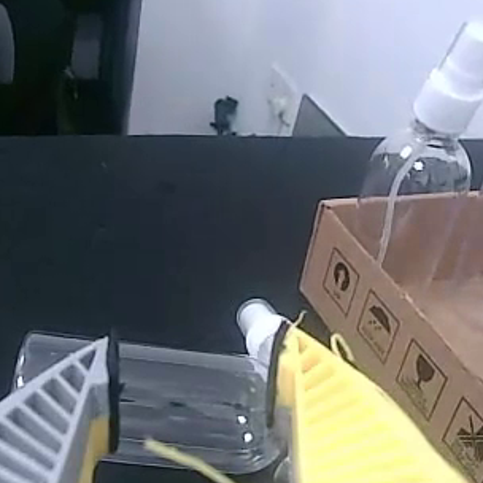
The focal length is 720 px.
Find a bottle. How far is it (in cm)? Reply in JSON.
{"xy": [423, 161], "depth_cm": 30.0}
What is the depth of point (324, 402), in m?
0.11
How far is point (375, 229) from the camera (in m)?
0.33
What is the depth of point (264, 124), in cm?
164.8
